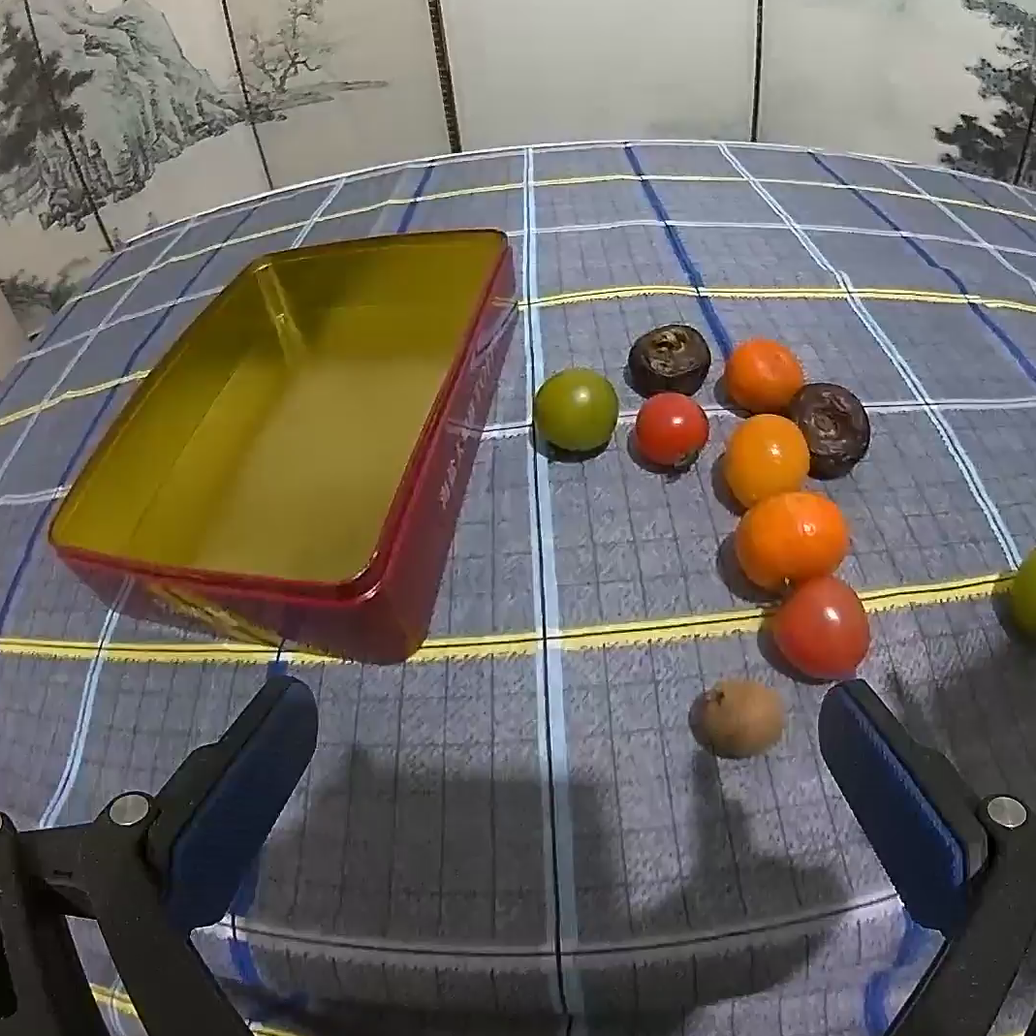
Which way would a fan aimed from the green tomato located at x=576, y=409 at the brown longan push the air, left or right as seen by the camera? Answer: right
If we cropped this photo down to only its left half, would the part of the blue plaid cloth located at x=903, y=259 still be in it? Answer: no
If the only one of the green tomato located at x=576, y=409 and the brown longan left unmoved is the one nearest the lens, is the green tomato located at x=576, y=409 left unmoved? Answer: no
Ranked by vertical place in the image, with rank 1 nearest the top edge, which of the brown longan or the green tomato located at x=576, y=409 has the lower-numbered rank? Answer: the green tomato
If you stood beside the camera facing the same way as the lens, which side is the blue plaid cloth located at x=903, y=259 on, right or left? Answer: right
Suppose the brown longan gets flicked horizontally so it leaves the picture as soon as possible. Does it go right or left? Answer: right
